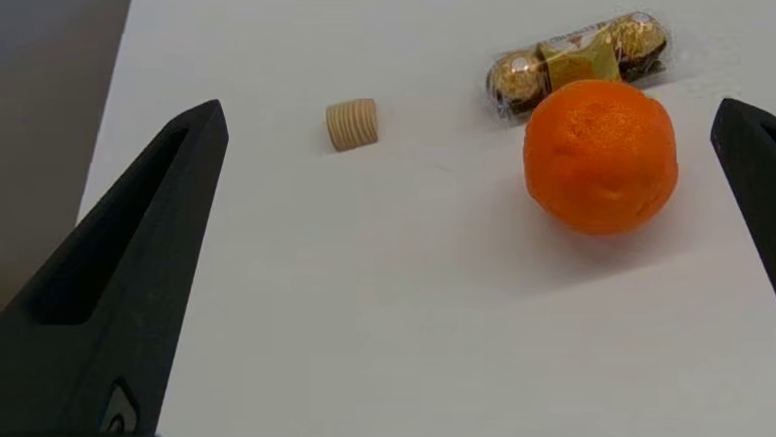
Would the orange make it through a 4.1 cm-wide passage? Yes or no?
no
